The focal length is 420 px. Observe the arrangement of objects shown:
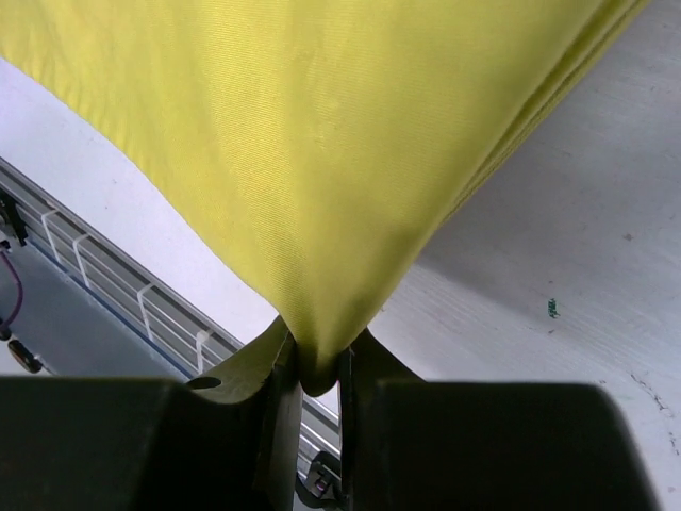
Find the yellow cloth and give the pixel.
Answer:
[320,139]

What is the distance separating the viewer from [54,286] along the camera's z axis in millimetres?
503

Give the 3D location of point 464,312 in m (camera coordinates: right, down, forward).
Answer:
(0.048, 0.020, 0.163)

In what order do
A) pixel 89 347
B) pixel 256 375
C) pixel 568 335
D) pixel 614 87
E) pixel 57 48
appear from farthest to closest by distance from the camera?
pixel 89 347, pixel 57 48, pixel 568 335, pixel 614 87, pixel 256 375

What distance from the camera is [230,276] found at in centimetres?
25.1

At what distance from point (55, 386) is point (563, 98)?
123 millimetres

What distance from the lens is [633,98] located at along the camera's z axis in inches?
3.93

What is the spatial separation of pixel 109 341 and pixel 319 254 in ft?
1.484

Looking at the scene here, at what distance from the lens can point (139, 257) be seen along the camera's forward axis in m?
0.314

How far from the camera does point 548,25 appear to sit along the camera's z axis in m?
0.091

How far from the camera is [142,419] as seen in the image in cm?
3.2

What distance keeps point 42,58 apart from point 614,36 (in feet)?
0.837

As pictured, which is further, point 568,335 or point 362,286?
point 568,335

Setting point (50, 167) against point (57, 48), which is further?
point (50, 167)

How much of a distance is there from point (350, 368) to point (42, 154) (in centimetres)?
35.2

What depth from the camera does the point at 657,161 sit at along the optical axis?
0.103 meters

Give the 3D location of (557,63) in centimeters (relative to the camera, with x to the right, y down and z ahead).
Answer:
(5.1, -4.7, 9.7)

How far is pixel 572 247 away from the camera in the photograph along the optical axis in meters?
0.126
